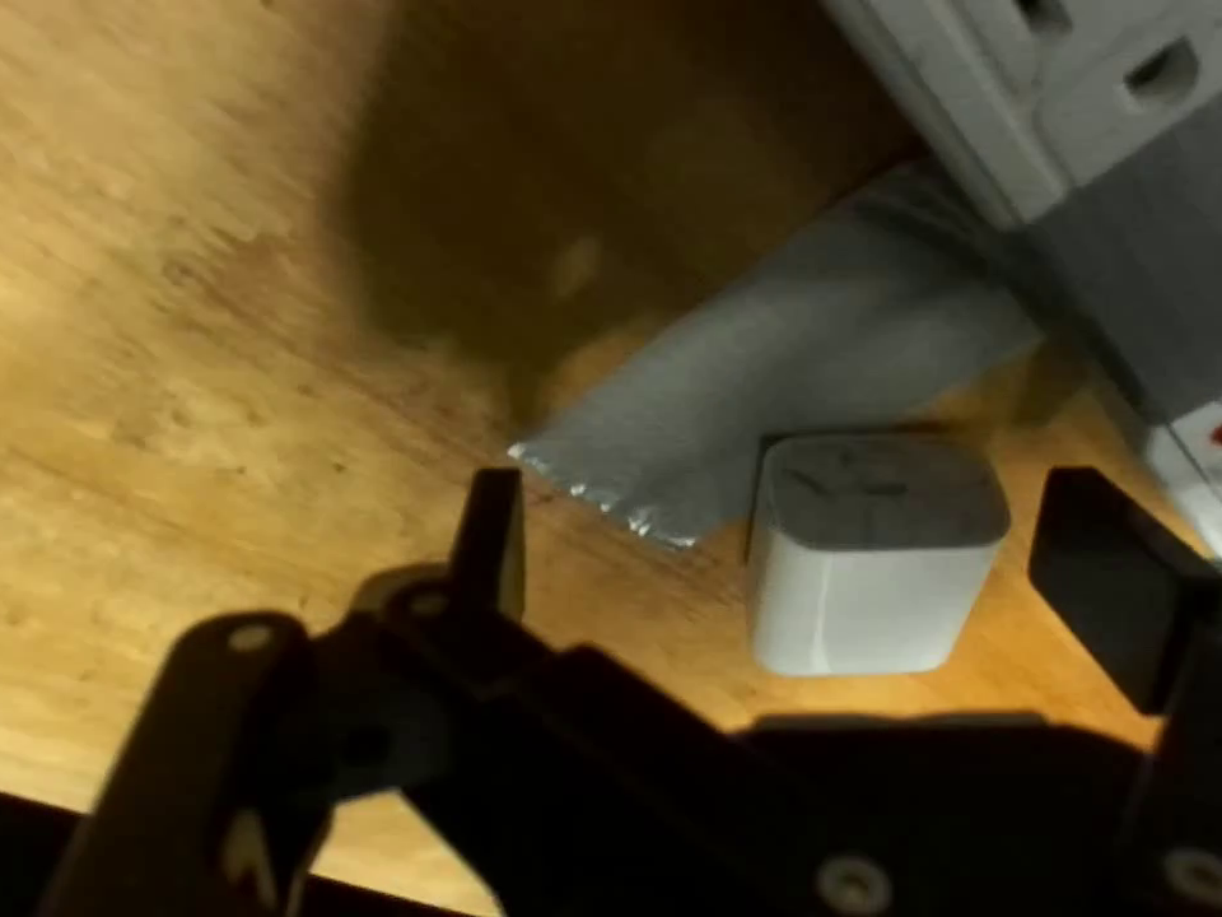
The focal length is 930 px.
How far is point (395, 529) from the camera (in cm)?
20.3
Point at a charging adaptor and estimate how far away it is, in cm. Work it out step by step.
Location: (872, 599)
Edges: (878, 432), (878, 674)
Span in pixels = 674 − 432 = 242 px
True span ≈ 5.0 cm
Distance = focal length × true span ÷ span in pixels = 930 × 5.0 ÷ 242 = 19.2 cm
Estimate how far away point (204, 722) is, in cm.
9.1
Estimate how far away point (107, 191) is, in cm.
14.2
